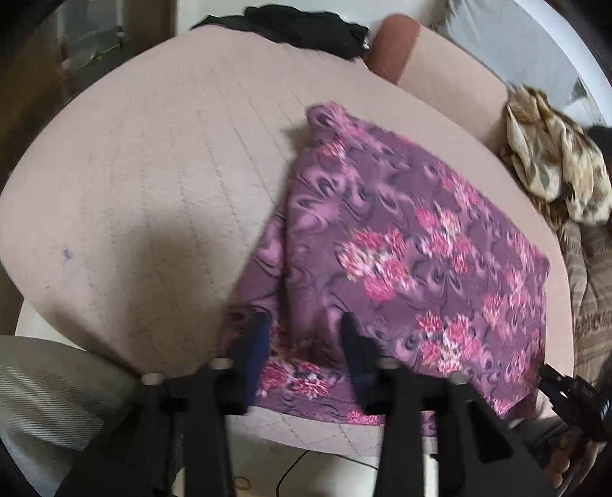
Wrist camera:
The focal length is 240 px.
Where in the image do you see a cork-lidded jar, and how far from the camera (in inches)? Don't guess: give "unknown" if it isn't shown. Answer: unknown
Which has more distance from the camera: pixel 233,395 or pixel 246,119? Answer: Pixel 246,119
